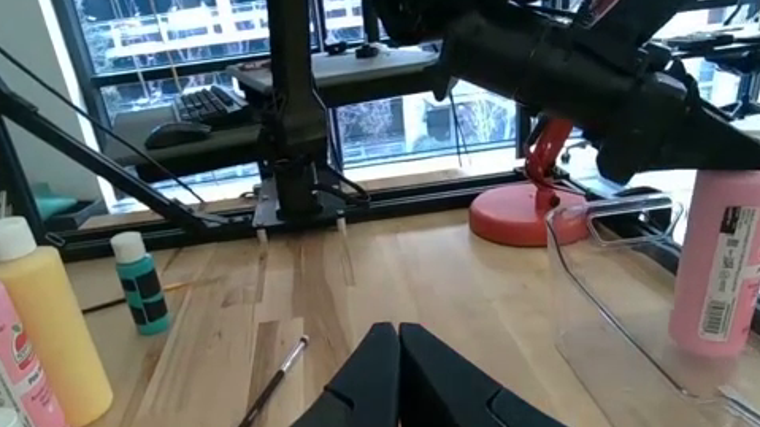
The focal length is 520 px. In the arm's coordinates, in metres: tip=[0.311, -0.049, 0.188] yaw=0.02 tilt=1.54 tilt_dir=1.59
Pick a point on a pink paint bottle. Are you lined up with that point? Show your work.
Pink paint bottle: pixel (725, 253)
Going straight down, the gripper lands: below the picture
Offset right in the picture ~ 0.228 m
Offset up in the picture ~ 0.222 m
Picture right, in the arm's axes = (cos(yaw), sin(yaw)) = (cos(0.02), sin(0.02)) = (1.000, 0.020)
Picture up, in the arm's axes = (-sin(yaw), cos(yaw)) = (-0.020, 1.000)
Move = offset right * picture right + offset up * picture up = 0.228 * (1.000, 0.020) + 0.222 * (-0.020, 1.000) = (0.224, 0.227) m
Target = tip + move = (0.311, -0.049) + (0.224, 0.227) = (0.535, 0.178) m
Distance to move = sqrt(0.224**2 + 0.227**2) = 0.319 m
Lined up (within 0.02 m)? 0.319 >= 0.02, so no
